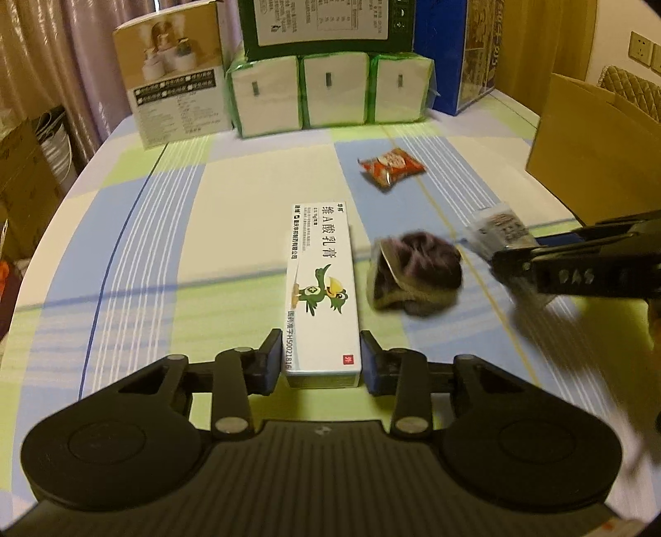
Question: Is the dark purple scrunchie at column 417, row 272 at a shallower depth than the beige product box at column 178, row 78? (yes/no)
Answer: yes

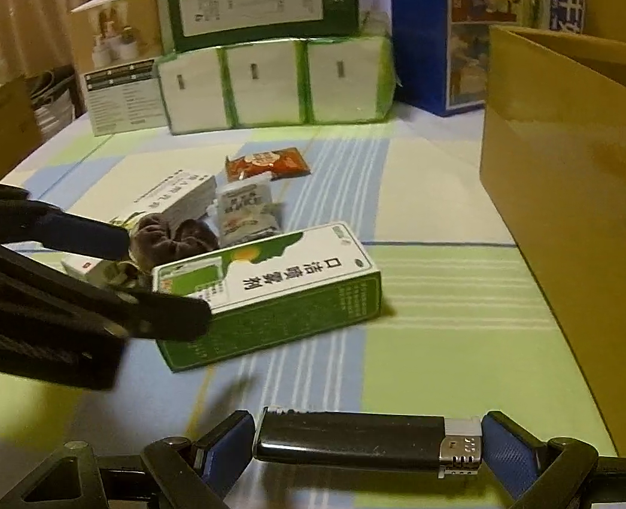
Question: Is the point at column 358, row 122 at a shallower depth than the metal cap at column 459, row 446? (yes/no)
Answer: no

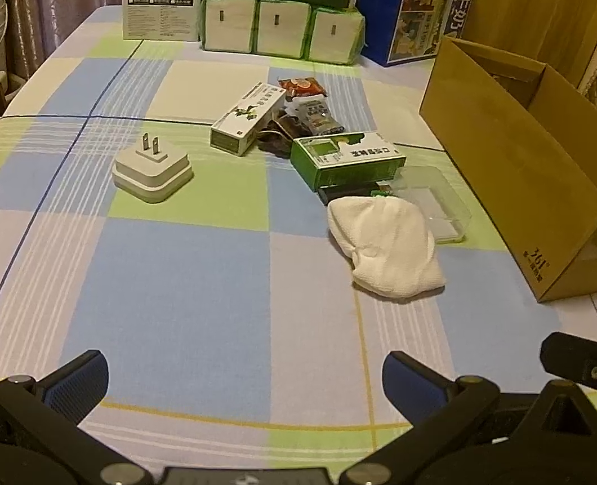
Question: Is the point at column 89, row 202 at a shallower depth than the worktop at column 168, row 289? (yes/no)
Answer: no

